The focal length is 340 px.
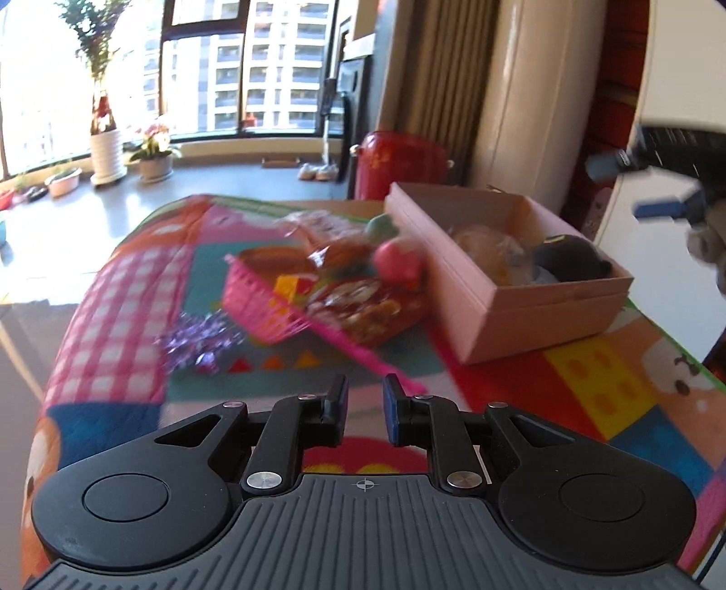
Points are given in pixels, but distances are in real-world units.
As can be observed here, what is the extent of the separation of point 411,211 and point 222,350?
0.199 m

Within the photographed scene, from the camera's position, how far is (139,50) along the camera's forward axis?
168.2 centimetres

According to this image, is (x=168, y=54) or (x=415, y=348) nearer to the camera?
(x=415, y=348)

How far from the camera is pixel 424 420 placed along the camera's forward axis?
0.301ft

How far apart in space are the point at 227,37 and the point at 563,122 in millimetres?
2521

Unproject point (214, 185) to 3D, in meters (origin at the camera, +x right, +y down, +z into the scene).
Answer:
(-0.978, -0.730, 1.975)

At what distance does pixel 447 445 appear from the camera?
7.2cm

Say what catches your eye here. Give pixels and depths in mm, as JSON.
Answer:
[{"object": "pink box", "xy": [545, 313], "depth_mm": 234}]

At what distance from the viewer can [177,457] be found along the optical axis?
60 millimetres

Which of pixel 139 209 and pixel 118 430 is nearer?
pixel 118 430

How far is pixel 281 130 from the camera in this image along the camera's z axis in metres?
2.519

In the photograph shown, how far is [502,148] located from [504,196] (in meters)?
0.615

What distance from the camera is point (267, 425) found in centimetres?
7.9

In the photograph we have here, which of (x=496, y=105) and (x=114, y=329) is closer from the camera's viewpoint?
(x=114, y=329)

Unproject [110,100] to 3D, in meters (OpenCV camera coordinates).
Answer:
(-1.897, -1.471, 1.659)

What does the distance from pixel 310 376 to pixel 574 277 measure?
0.782 feet

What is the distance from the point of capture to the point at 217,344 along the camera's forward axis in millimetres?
222

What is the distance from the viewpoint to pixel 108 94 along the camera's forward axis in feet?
5.299
